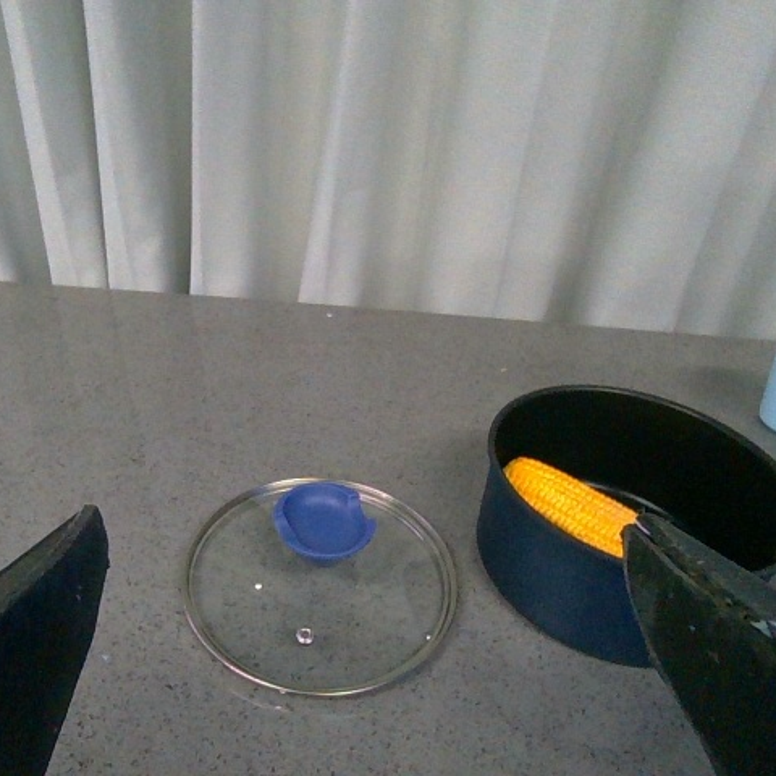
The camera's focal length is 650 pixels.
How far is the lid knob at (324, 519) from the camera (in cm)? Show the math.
True size ≈ 5.1 cm
Edges: (286, 543), (360, 499)
Size in the image = √((360 − 286)² + (543 − 499)²) = 86 px
Distance from the camera = focal length × true size ÷ size in the image = 650 × 5.1 ÷ 86 = 38.5 cm
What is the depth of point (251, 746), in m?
0.312
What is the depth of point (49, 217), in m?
0.711
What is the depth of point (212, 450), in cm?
51.3
